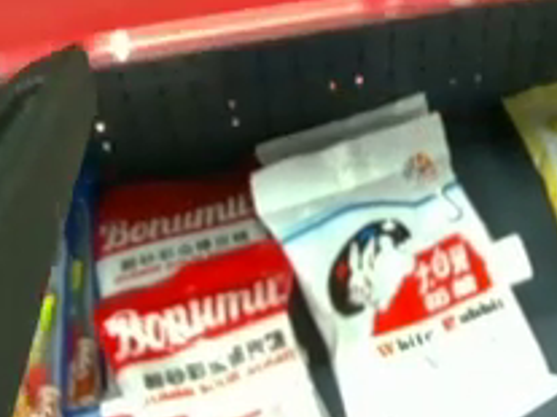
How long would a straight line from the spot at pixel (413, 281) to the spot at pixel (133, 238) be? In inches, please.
I'd say 8.0 inches.

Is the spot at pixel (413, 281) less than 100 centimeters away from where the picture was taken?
Yes

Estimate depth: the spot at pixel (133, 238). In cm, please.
64.1 centimeters or so.

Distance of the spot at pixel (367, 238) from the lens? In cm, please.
57.8 centimeters, roughly.

